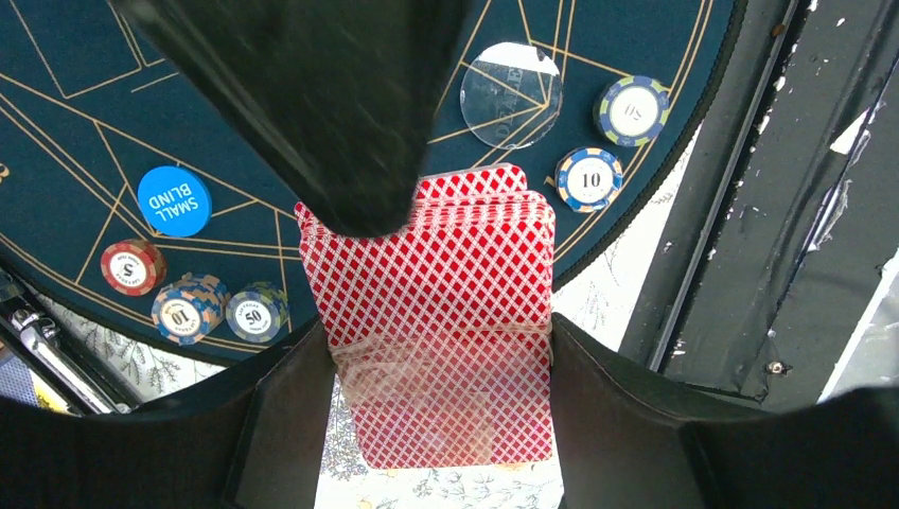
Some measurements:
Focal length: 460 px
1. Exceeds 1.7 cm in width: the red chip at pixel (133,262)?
Yes.
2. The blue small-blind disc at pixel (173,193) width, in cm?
About 5.1 cm.
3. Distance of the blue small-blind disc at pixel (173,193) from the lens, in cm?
Maybe 31.2 cm.
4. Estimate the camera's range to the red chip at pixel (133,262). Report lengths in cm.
It's roughly 32.0 cm from the lens.
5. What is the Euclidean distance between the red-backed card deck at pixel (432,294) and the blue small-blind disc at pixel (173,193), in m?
About 0.273 m, straight-line.
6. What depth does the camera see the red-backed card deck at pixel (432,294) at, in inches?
4.7 in, roughly.
